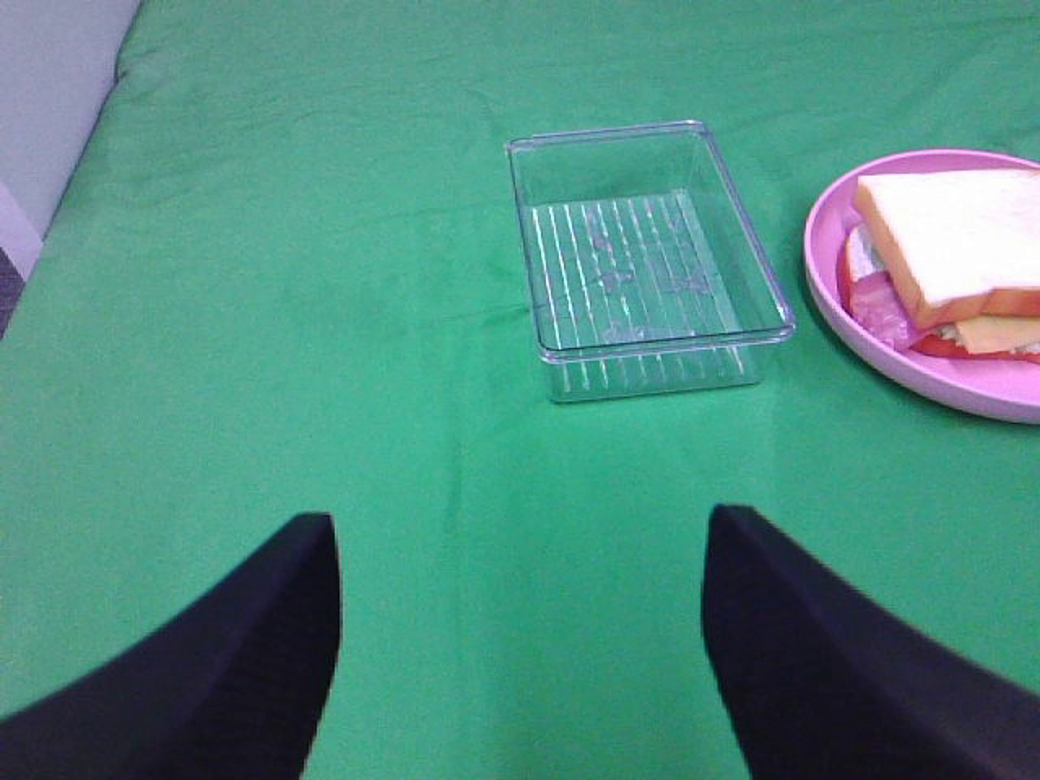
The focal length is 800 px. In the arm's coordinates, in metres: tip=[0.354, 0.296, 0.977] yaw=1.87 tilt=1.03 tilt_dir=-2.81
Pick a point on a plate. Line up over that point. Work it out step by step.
Plate: at (852, 307)
Spot straight below the gripper: below the picture
Gap right in the picture: about 0.186 m
Gap up in the picture: about 0.257 m
Picture right, in the arm's axes = (cos(yaw), sin(yaw)) = (cos(1.87), sin(1.87)) = (-0.295, 0.956)
Picture up, in the arm's axes = (-sin(yaw), cos(yaw)) = (-0.956, -0.295)
Move = gap right * picture right + gap up * picture up = 0.186 * (-0.295, 0.956) + 0.257 * (-0.956, -0.295) = (-0.301, 0.102) m
New position = tip + move = (0.354, 0.296) + (-0.301, 0.102) = (0.053, 0.398) m
Distance to move = sqrt((-0.301)^2 + 0.102^2) = 0.318 m
Lined up already (within 0.02 m)? 0.318 >= 0.02, so no
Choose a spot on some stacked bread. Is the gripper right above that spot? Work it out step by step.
Stacked bread: at (949, 239)
Spot straight below the gripper: below the picture
Gap right in the picture: about 0.230 m
Gap up in the picture: about 0.272 m
Picture right, in the arm's axes = (cos(yaw), sin(yaw)) = (cos(1.87), sin(1.87)) = (-0.295, 0.956)
Picture up, in the arm's axes = (-sin(yaw), cos(yaw)) = (-0.956, -0.295)
Move = gap right * picture right + gap up * picture up = 0.230 * (-0.295, 0.956) + 0.272 * (-0.956, -0.295) = (-0.328, 0.140) m
New position = tip + move = (0.354, 0.296) + (-0.328, 0.140) = (0.026, 0.436) m
Distance to move = sqrt((-0.328)^2 + 0.140^2) = 0.357 m
Lined up (within 0.02 m)? 0.357 >= 0.02, so no
